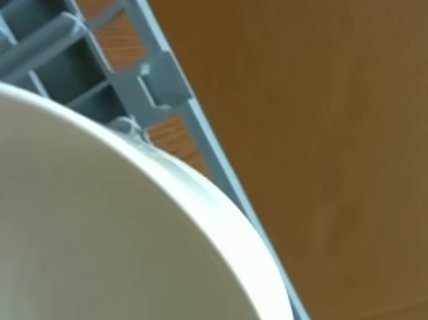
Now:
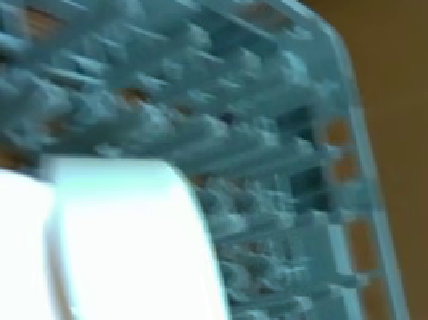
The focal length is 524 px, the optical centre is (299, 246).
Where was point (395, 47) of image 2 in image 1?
out of view
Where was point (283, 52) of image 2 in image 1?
out of view
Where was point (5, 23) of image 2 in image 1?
out of view
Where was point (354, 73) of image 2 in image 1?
out of view
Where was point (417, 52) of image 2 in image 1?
out of view
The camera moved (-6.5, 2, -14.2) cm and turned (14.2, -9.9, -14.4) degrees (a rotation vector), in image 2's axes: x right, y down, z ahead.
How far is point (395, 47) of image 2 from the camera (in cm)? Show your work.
Same point in image 1: out of view, so can't triangulate
Depth by eye ≈ 61.1 cm
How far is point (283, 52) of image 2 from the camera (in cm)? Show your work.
Same point in image 1: out of view, so can't triangulate
Depth by eye ≈ 45.2 cm
